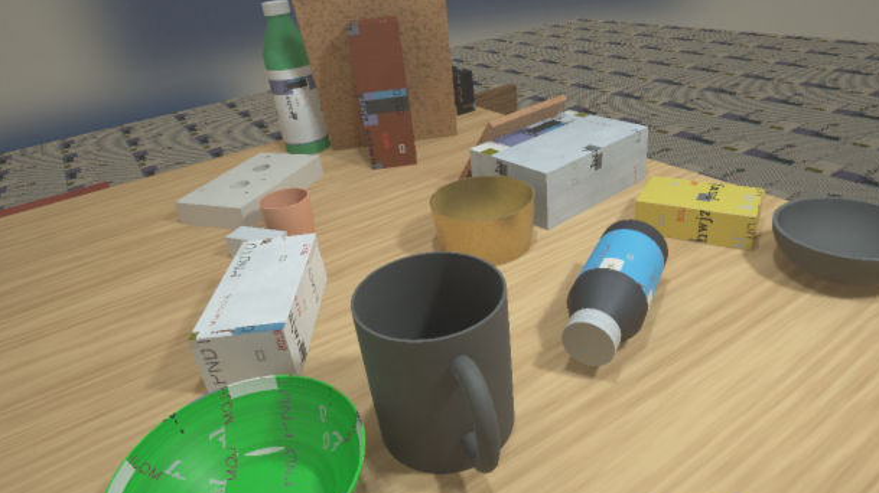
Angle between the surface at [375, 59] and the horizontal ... 90°
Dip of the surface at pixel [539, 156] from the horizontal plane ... 0°
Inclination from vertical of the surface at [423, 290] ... 0°
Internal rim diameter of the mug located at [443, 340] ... 2.8 inches
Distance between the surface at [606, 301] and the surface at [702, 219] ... 6.1 inches
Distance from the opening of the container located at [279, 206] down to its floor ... 1.3 inches
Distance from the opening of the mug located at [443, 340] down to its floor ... 3.2 inches
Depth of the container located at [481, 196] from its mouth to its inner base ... 1.6 inches
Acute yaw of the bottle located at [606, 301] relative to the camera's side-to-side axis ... 61°
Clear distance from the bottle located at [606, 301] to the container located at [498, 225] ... 2.3 inches
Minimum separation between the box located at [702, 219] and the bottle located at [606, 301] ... 2.5 inches
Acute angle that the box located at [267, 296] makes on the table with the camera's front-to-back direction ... 2°
